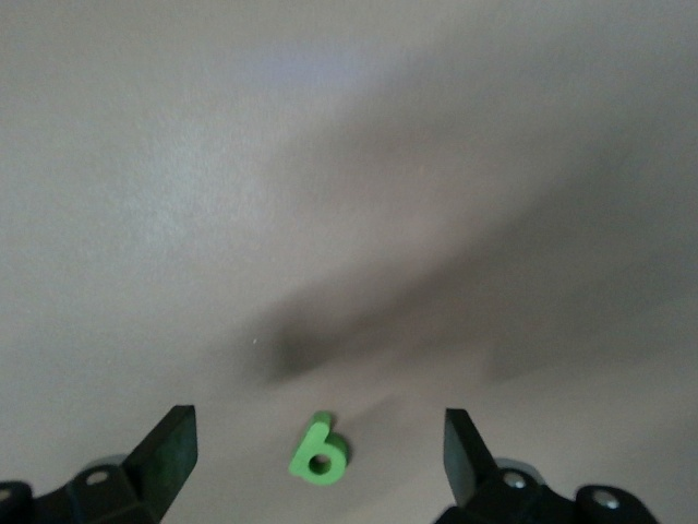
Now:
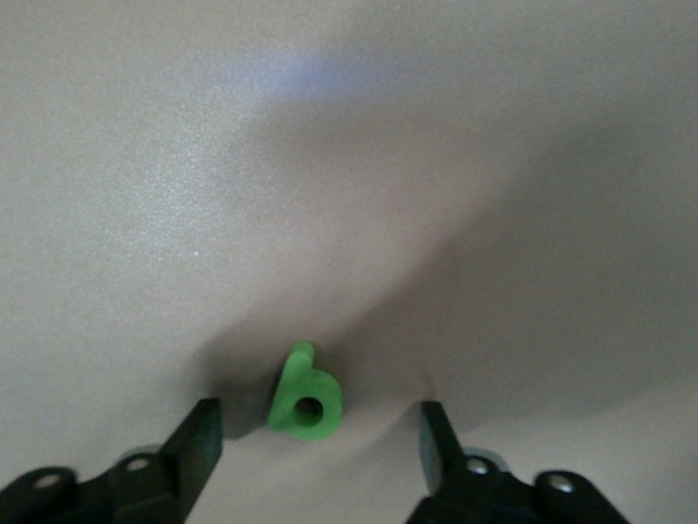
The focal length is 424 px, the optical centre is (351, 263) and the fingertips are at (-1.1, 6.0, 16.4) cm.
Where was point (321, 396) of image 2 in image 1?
[332, 455]
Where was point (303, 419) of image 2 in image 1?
[316, 469]
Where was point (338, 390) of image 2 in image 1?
[345, 452]
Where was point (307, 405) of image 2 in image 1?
[320, 459]
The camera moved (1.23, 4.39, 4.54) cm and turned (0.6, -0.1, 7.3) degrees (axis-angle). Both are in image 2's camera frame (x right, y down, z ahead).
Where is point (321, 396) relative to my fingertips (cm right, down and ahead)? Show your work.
In image 1: (332, 455)
Lens distortion: small
Corrected for the turn = (332, 455) rotated by (-0.6, 0.1, -7.3) degrees = (358, 461)
Parallax in y = 461 - 396 = 65 px
Pixels from centre = 461 - 263 = 198 px
Depth = (focal length × move down - pixels from centre × move ahead) / parallax = (424 × 4.39 - 198 × 4.54) / 65 = (1861.36 - 898.92) / 65 = 962.44 / 65 = 14.8 cm
Right of the camera = (x - centre x) × depth / focal length = (321 - 351) × 14.8 / 424 = -1.0 cm
Down from the camera = (y - centre y) × depth / focal length = (396 - 263) × 14.8 / 424 = 4.6 cm
Offset = (right, down, depth) - fingertips = (-1.0, 4.6, 14.8) - (-1.1, 6.0, 16.4) = (0.1, -1.4, -1.6) cm
Between the fingers? maybe
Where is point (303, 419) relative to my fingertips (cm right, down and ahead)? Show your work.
In image 1: (316, 469)
Lens distortion: small
Corrected for the turn = (316, 469) rotated by (-0.6, 0.1, -7.3) degrees = (343, 477)
Parallax in y = 477 - 419 = 58 px
Pixels from centre = 477 - 263 = 214 px
Depth = (focal length × move down - pixels from centre × move ahead) / parallax = (424 × 4.39 - 214 × 4.54) / 58 = (1861.36 - 971.56) / 58 = 889.8 / 58 = 15.3 cm
Right of the camera = (x - centre x) × depth / focal length = (303 - 351) × 15.3 / 424 = -1.7 cm
Down from the camera = (y - centre y) × depth / focal length = (419 - 263) × 15.3 / 424 = 5.6 cm
Offset = (right, down, depth) - fingertips = (-1.7, 5.6, 15.3) - (-1.1, 6.0, 16.4) = (-0.6, -0.4, -1.1) cm
Between the fingers? yes
